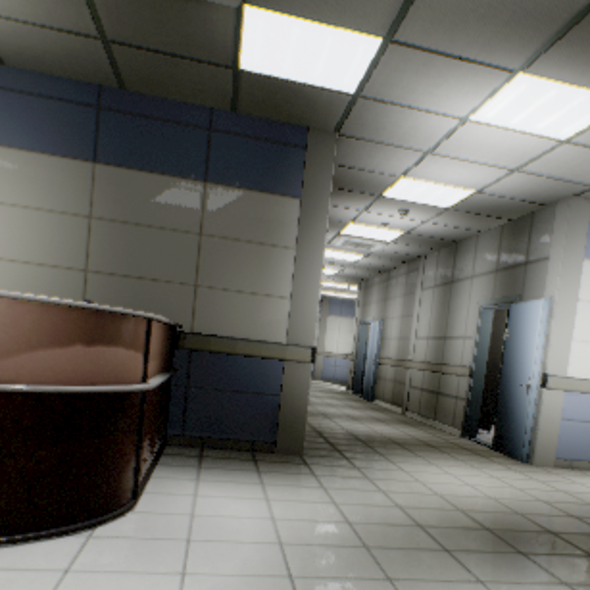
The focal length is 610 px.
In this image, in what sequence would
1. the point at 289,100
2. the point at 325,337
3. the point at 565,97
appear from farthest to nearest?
the point at 325,337
the point at 289,100
the point at 565,97

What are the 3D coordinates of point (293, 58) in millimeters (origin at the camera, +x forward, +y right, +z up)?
(5155, 30, 1738)

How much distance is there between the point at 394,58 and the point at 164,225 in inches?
106

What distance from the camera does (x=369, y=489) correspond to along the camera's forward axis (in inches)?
194

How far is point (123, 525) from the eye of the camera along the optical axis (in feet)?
11.2

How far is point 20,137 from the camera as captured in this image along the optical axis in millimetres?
6267

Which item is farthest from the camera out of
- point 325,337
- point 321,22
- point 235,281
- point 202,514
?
point 325,337

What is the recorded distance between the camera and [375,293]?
652 inches

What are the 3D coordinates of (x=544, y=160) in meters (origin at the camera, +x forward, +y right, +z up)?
(6.38, 2.57, 1.33)

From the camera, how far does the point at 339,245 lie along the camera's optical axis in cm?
1250

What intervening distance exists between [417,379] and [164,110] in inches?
296

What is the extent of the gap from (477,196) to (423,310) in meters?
4.61

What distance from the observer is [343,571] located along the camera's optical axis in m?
2.91

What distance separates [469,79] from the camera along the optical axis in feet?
16.3

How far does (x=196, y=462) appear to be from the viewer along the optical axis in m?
5.43

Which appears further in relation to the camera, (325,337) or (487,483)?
(325,337)

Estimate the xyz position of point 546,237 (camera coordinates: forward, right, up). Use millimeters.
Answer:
(7839, 3253, 706)

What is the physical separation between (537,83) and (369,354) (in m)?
11.3

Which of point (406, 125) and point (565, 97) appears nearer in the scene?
point (565, 97)

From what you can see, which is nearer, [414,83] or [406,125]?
[414,83]

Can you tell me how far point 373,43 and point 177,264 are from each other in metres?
2.77

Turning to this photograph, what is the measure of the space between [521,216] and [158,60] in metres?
5.29

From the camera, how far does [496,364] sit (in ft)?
33.5
